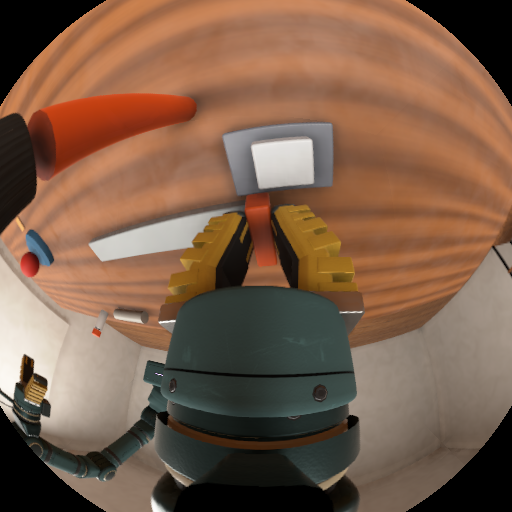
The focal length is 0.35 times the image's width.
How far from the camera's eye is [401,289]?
0.236 meters

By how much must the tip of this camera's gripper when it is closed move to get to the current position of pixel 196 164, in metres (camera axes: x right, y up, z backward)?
(-0.049, 0.056, -0.001)

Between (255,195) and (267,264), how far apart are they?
0.180 feet

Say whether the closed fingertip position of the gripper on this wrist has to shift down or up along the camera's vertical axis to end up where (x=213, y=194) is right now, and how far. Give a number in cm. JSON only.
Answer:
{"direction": "up", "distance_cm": 3.7}

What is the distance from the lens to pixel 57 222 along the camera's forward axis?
0.146 metres

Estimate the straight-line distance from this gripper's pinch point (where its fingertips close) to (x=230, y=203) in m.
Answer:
0.043

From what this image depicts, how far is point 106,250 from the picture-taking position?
0.169 m

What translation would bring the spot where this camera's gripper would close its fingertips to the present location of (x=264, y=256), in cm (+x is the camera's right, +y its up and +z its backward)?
(0.3, -1.3, -1.9)

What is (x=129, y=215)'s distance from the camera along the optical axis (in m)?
0.149

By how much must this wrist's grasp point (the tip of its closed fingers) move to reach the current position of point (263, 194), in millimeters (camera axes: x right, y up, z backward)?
(2, 29, -1)

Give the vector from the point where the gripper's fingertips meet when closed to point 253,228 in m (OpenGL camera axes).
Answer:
(-0.005, 0.005, 0.000)

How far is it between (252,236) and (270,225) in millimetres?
15

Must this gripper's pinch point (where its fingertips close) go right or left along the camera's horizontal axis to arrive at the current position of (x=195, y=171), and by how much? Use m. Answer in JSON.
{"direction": "left", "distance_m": 0.050}

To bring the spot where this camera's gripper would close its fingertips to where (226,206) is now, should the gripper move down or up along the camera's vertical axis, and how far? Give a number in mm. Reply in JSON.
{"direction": "up", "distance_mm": 26}

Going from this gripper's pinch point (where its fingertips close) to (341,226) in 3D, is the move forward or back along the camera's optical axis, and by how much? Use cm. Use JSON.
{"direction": "forward", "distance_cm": 3.7}

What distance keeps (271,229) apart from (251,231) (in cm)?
1.4

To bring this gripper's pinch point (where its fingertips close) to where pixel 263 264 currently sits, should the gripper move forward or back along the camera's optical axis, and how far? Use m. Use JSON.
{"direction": "forward", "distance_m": 0.025}

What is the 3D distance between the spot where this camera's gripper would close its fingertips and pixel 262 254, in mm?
21

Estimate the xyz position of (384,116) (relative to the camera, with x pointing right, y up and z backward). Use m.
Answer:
(0.095, 0.103, -0.079)

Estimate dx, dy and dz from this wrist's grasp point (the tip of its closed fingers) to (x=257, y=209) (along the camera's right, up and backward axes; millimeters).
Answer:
(-3, 16, 10)
